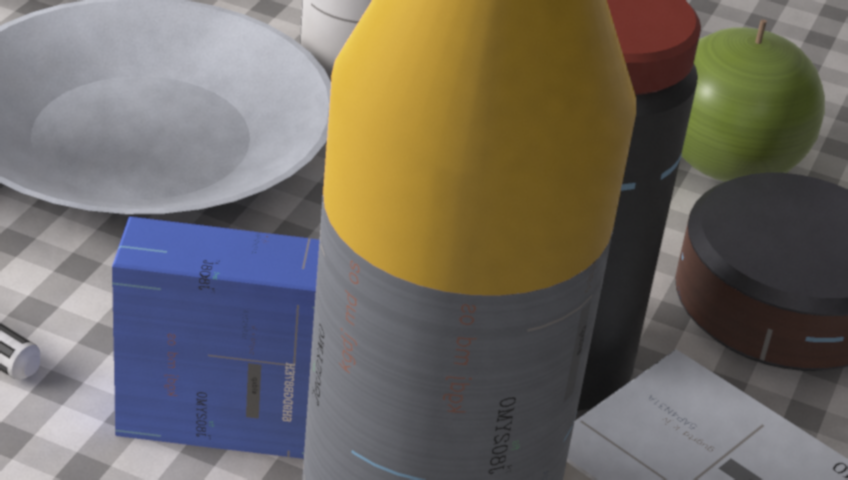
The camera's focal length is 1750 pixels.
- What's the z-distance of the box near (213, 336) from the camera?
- 55.7 centimeters.
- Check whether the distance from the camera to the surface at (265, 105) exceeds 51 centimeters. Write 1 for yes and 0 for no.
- 1
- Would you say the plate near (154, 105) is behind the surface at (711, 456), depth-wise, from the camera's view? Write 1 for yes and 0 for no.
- 1
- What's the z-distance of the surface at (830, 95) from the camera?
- 80.3 centimeters.
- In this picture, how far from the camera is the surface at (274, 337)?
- 55.5 centimeters.
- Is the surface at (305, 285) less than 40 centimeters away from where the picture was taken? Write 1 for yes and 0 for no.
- 0
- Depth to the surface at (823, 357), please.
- 63.9 centimeters.
